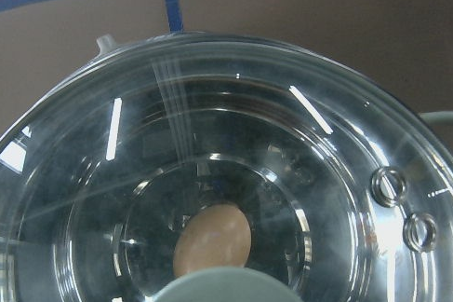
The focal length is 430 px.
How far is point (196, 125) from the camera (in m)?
0.25
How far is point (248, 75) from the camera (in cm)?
20.6
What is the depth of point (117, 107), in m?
0.22
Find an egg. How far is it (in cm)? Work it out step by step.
Pixel: (214, 239)
Edges: (176, 244), (250, 232)
Apparent size = sqrt((250 - 176)**2 + (244 - 232)**2) = 75 px
Real size ~ 4.9 cm
Distance = focal length * real size / apparent size = 430 * 4.9 / 75 = 28.1 cm
